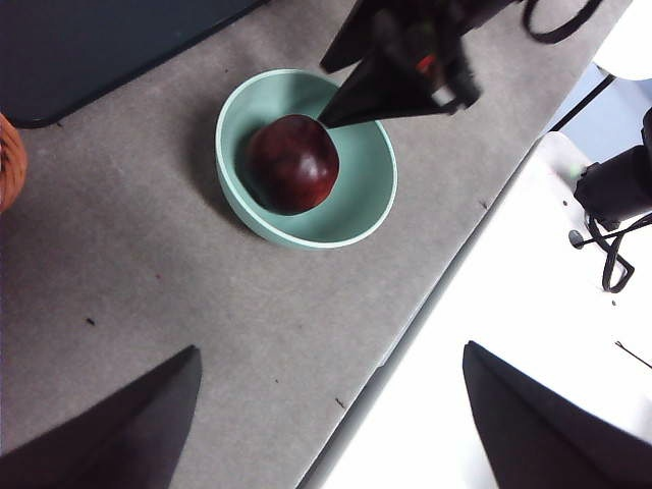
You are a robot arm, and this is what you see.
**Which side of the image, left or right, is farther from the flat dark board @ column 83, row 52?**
right

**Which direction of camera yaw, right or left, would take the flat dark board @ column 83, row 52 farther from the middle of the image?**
right

